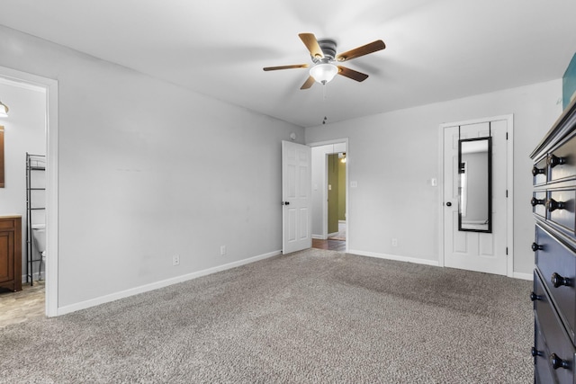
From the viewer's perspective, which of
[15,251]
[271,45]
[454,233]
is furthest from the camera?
[454,233]

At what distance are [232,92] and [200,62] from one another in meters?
0.86

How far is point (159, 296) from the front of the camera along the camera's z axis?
306 cm

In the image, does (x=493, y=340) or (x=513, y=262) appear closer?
(x=493, y=340)

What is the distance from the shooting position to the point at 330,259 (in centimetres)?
465

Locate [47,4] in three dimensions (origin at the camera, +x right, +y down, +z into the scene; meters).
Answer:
(-1.75, -1.36, 2.06)

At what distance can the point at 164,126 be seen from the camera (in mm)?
3408

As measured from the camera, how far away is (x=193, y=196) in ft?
12.2

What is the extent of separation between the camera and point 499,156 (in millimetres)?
3768

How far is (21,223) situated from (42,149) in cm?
106

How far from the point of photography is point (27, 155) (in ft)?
12.0

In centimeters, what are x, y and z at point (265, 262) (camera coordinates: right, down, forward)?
(-35, 111, 446)

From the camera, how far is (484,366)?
180 centimetres

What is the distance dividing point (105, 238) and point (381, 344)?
9.05ft

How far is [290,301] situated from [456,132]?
3346 millimetres

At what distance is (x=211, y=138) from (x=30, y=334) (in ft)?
8.92

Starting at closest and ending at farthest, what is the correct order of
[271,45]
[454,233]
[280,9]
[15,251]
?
[280,9], [271,45], [15,251], [454,233]

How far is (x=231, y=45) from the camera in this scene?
8.54ft

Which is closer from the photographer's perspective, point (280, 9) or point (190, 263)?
point (280, 9)

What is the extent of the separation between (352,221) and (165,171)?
125 inches

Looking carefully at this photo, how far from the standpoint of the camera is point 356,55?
7.45ft

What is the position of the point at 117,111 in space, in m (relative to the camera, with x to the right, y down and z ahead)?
(-1.81, -0.85, 3.00)

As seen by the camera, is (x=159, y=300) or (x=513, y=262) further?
(x=513, y=262)
